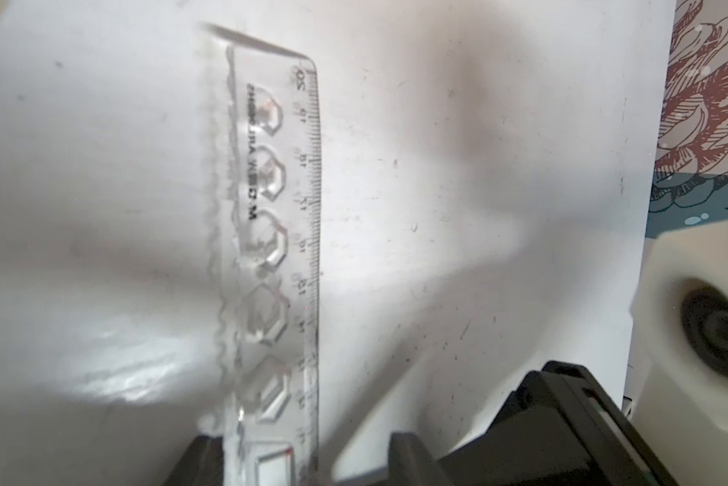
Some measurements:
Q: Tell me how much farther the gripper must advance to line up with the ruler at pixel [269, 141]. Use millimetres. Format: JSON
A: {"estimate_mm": 32}
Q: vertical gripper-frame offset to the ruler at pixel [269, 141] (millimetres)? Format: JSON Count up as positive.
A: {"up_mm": 56}
